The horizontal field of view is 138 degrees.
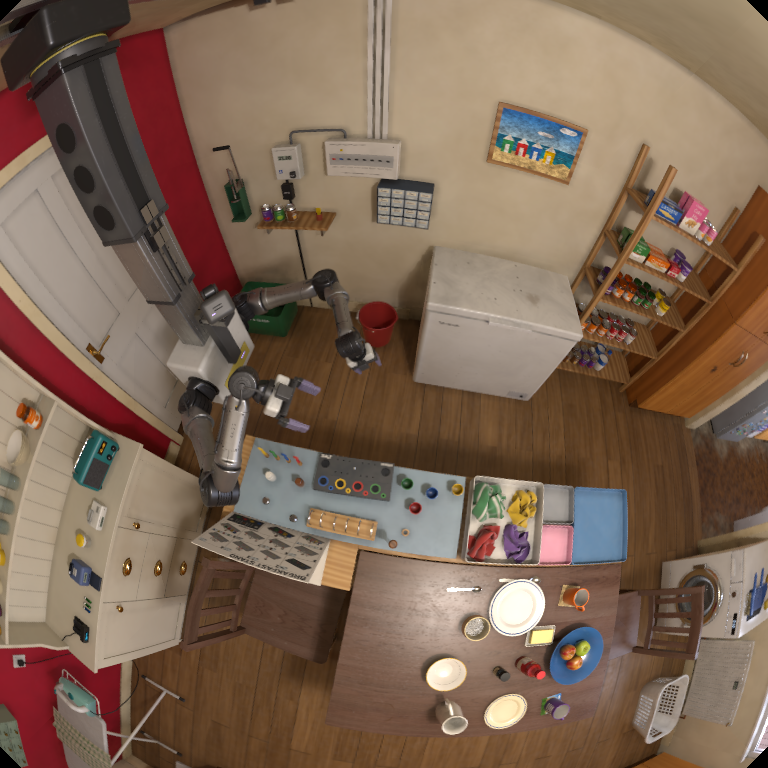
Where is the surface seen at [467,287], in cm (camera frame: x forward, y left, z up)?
(162.7, -45.1, 52.1)

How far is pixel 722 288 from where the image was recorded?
3.664 feet

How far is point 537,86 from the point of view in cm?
90.0

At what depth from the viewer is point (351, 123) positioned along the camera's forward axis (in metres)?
1.28

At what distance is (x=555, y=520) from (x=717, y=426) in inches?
116.37

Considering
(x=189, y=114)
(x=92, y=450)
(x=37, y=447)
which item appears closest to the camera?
(x=37, y=447)

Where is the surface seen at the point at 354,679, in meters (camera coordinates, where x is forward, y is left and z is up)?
(0.824, 0.110, -1.104)

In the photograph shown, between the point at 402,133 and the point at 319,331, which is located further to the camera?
the point at 319,331

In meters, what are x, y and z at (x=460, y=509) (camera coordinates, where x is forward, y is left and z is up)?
(1.160, -0.300, -0.493)

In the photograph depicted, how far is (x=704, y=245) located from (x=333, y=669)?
3.22m

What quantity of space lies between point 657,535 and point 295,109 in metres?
3.81

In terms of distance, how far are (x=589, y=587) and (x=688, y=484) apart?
6.870 feet

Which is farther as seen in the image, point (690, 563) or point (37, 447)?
point (690, 563)

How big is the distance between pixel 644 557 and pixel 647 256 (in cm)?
214.5

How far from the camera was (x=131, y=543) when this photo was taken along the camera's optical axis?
102.7 centimetres

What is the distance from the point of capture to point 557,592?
980mm

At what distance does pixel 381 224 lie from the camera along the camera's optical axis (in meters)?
1.85

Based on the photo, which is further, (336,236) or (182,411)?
(336,236)

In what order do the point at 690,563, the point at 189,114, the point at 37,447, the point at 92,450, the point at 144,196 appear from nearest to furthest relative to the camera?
1. the point at 144,196
2. the point at 37,447
3. the point at 92,450
4. the point at 189,114
5. the point at 690,563

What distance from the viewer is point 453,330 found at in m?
1.71

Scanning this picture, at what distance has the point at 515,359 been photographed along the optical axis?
1.82m

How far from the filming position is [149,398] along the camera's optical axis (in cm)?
170.8

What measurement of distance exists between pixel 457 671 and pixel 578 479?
1643 millimetres
